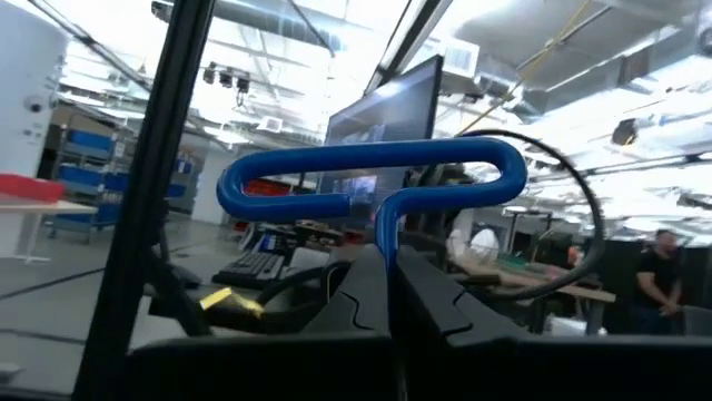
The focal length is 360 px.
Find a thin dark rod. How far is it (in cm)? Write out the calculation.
Position in the image: (167, 109)
Edges: (125, 195), (160, 204)
Size in pixels = √((160 - 125)² + (204 - 195)²) = 36 px
Real size ≈ 3.7 cm
Distance = focal length × real size / size in pixels = 360 × 3.7 / 36 = 37.0 cm
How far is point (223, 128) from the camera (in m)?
4.63
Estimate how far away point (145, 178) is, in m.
0.39
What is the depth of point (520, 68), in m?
3.58
